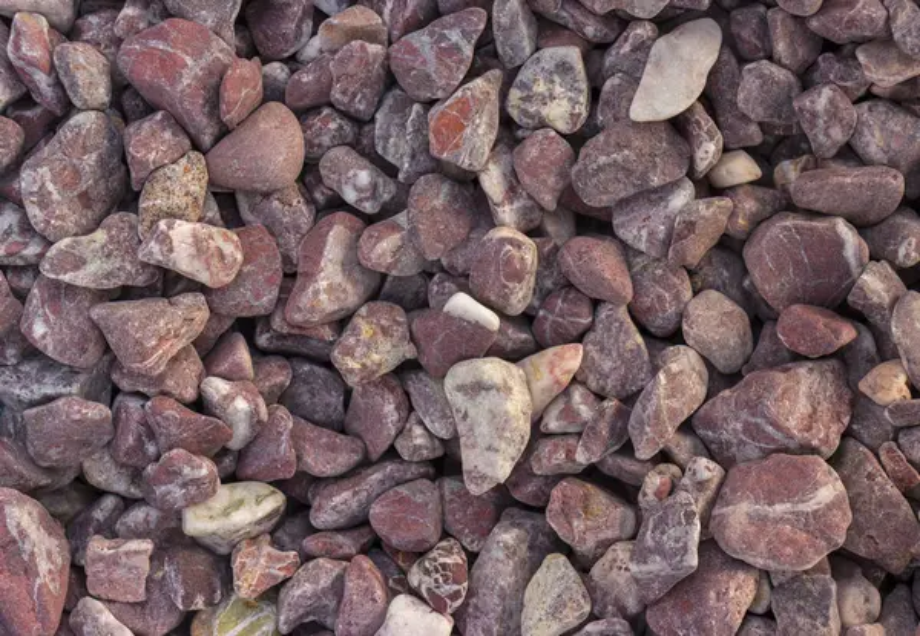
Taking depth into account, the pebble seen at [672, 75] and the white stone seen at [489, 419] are 11.0 cm apart.
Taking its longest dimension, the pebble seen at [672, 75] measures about 3.5 cm.
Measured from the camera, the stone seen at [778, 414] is 39.6 cm away.
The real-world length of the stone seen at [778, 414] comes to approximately 4.4 cm.
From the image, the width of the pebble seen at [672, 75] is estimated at 1.8 cm.
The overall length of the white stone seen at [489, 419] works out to 3.7 cm.
